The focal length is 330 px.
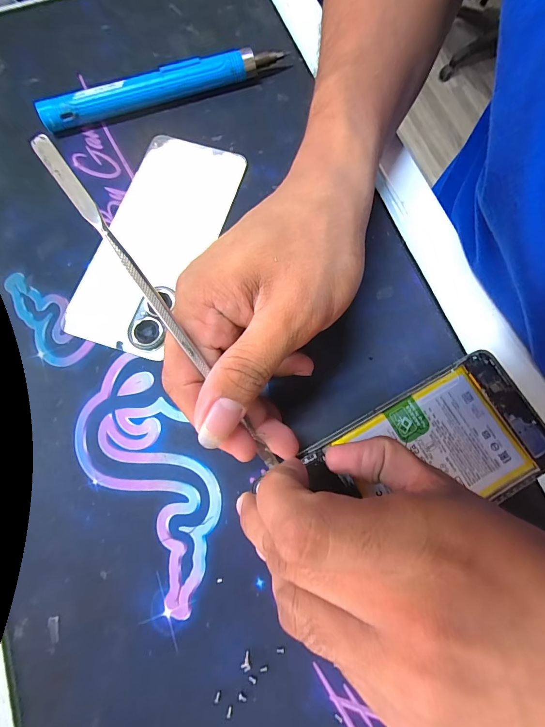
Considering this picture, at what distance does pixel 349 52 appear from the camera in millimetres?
170

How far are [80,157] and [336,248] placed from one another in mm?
226

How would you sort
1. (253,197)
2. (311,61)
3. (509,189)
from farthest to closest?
(311,61), (253,197), (509,189)

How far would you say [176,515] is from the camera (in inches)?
7.30

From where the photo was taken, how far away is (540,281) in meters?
0.163

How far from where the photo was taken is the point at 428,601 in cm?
9.4

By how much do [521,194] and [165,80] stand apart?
0.817 feet

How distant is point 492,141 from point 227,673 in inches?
11.51

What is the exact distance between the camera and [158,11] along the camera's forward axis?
0.925ft

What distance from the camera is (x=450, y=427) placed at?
7.46 inches

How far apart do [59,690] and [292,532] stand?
17.0cm

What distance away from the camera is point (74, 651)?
16.8 centimetres

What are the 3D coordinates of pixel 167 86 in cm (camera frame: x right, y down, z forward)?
(-7.7, -20.4, 24.6)

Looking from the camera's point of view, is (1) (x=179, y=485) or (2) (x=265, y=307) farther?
(1) (x=179, y=485)

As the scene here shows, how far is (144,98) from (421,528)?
31.9 cm

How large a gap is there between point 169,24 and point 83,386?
12.09 inches

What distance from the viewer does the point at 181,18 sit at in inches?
11.07

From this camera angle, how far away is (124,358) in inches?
8.16

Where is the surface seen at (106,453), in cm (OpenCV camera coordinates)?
(-9.6, 5.2, 19.3)

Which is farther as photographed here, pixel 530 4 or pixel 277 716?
pixel 277 716

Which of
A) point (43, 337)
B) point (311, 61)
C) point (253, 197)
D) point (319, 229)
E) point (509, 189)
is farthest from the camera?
point (311, 61)

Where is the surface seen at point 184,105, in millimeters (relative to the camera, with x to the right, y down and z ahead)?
(-68, -201, 260)

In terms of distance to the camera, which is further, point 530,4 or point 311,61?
point 311,61
